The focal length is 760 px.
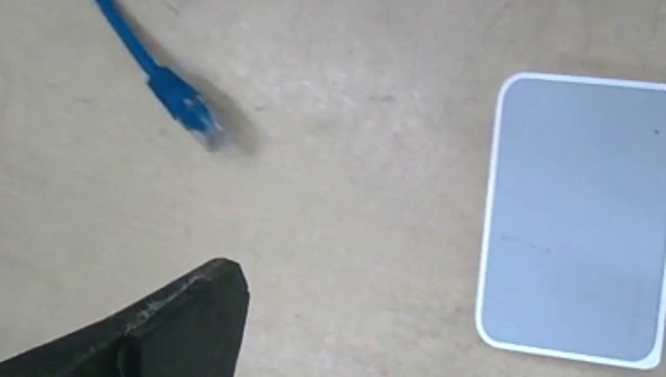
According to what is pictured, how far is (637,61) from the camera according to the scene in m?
0.276

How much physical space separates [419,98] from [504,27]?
0.148ft

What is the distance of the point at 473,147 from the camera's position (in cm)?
30.2

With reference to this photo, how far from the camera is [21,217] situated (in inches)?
15.12

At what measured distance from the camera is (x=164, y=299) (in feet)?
0.428

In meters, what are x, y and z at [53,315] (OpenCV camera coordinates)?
(-0.127, 0.059, 0.379)

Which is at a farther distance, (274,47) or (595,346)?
(274,47)

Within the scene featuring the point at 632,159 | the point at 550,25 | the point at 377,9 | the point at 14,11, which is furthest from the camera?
the point at 14,11

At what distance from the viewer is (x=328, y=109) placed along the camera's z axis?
325 millimetres

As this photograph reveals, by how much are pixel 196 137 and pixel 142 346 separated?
0.241 metres

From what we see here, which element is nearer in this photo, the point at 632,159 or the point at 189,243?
the point at 632,159

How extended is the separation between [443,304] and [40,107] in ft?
0.683

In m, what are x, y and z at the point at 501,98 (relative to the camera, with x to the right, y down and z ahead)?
(0.063, -0.033, 0.276)

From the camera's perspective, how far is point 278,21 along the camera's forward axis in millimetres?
332

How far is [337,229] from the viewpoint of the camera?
325 millimetres

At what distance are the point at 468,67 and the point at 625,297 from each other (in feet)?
0.361

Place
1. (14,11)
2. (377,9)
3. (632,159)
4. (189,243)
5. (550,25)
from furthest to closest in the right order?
(14,11), (189,243), (377,9), (550,25), (632,159)

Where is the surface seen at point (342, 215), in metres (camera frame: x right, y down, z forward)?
(0.005, 0.011, 0.324)

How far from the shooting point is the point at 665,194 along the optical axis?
25.3cm

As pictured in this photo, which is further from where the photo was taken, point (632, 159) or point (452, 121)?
point (452, 121)

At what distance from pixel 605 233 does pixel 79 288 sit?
0.793ft

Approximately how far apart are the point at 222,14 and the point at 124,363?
254 mm

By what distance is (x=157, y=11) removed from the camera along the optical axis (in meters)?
0.353
